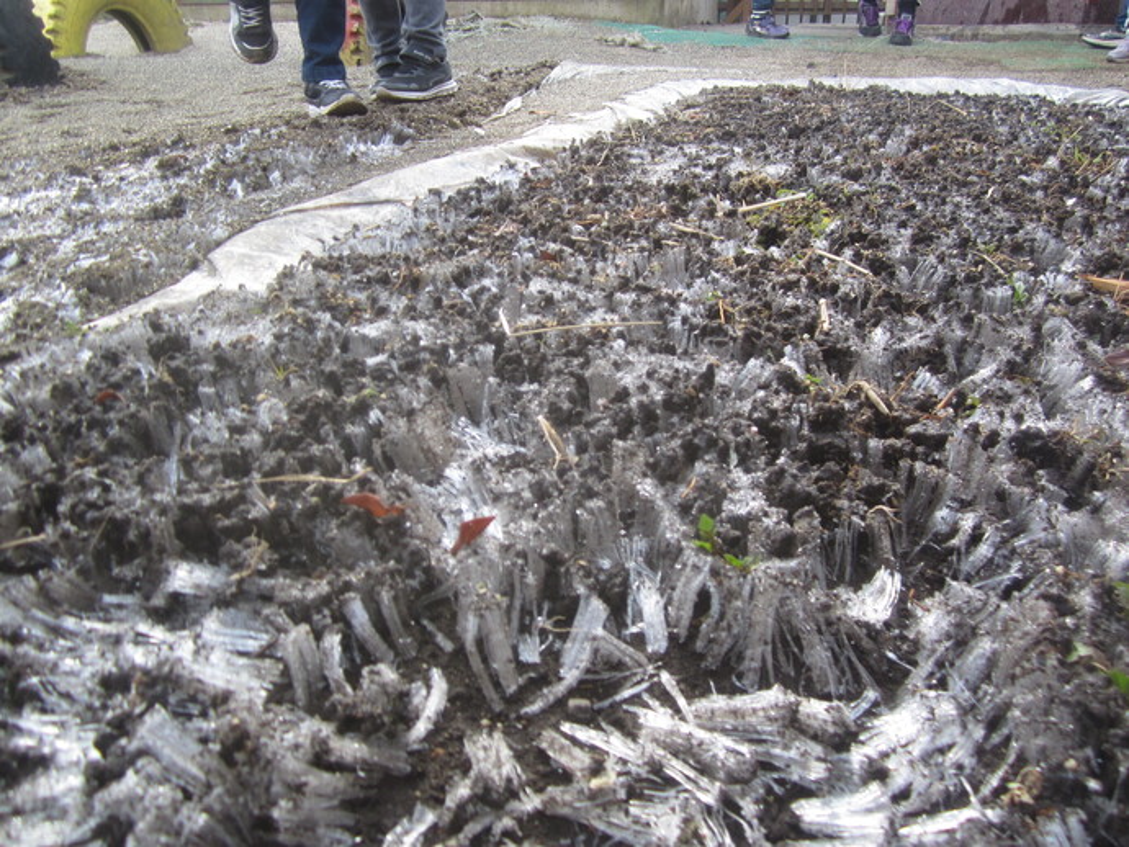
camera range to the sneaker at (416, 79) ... 2.723 metres.
